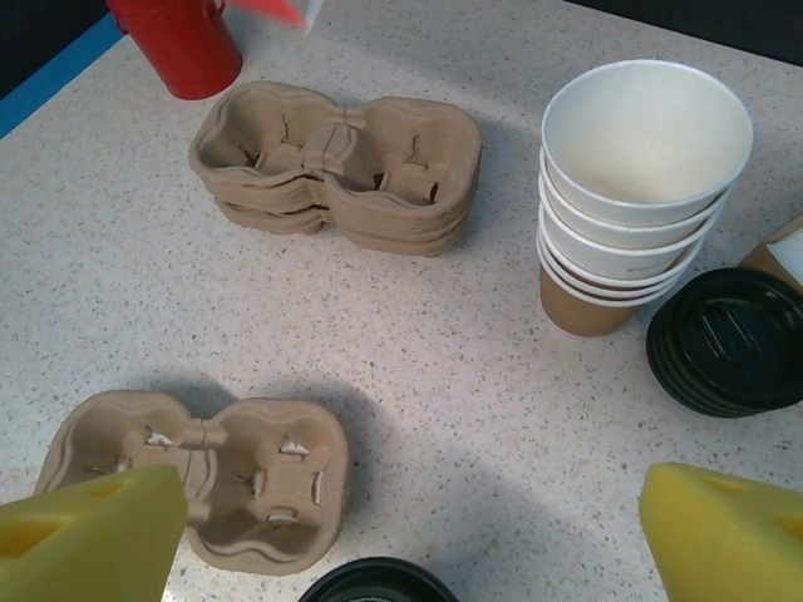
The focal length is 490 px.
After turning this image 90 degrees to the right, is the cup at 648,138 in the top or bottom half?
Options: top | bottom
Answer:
bottom
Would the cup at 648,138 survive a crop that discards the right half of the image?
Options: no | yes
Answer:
no
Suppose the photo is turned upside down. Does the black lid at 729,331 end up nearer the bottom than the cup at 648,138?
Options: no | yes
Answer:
no
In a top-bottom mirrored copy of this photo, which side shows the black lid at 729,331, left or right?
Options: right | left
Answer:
right
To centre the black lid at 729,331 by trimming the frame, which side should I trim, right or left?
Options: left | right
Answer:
left
